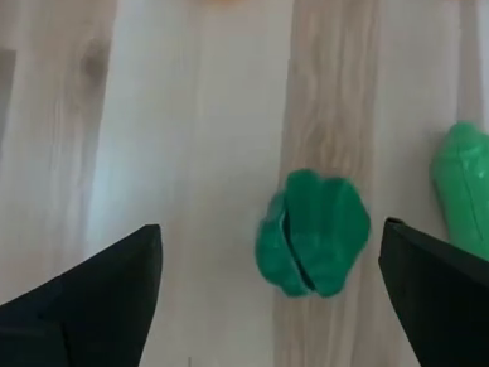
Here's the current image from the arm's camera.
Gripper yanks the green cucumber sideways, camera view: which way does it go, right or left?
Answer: Left
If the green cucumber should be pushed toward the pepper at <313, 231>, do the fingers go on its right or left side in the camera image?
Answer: Right
